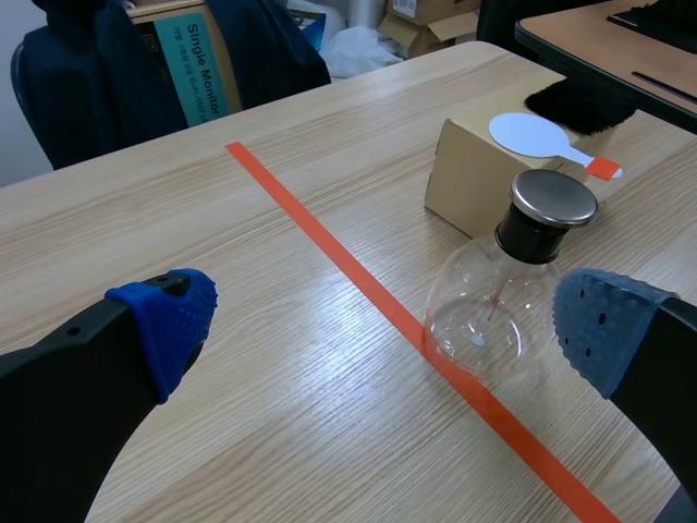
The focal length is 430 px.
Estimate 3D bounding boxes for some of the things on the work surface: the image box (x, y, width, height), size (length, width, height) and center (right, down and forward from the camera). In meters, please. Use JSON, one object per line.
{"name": "clear glass bottle", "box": [425, 170, 173, 211], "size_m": [0.072, 0.067, 0.152], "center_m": [0.100, 0.020, 0.289]}

